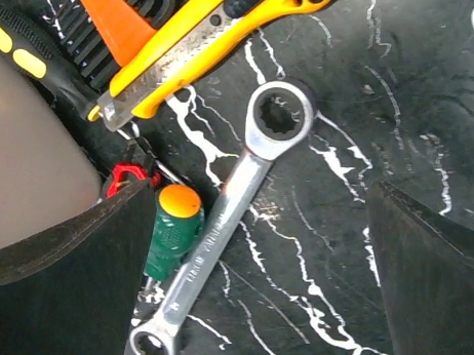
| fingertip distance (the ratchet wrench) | 7.8 cm. |
